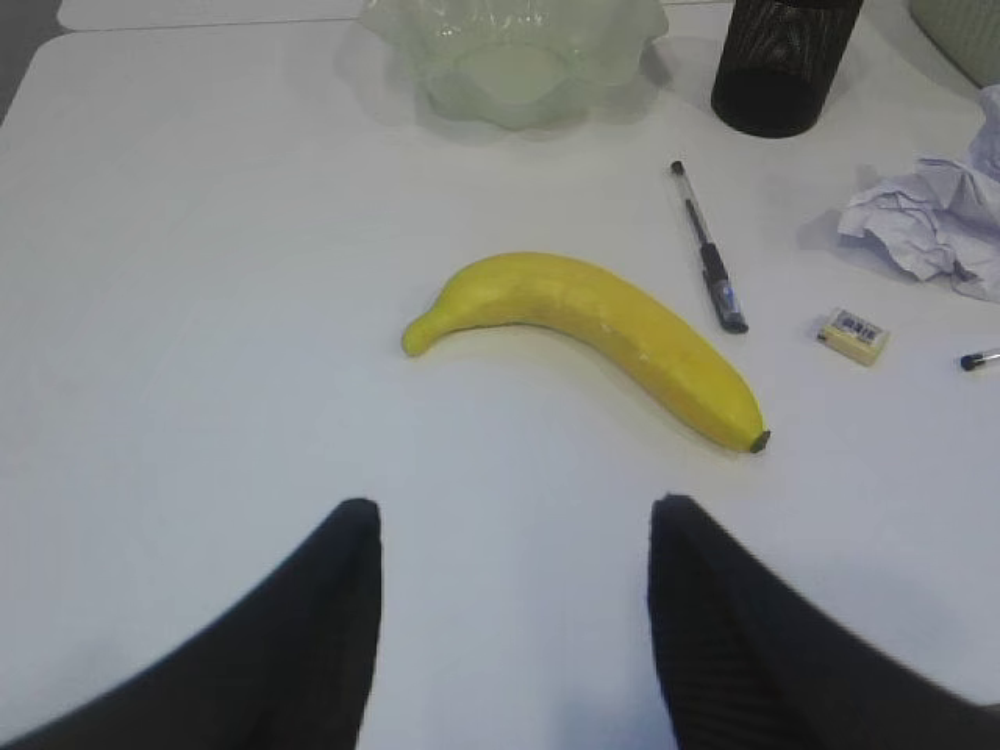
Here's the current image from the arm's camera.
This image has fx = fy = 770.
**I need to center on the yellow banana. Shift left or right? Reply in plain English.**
Should be right.

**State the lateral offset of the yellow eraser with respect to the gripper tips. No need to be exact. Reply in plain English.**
It's 19 cm right.

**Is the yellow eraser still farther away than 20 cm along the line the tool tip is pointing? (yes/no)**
yes

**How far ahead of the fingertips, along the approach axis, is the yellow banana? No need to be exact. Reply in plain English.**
About 29 cm.

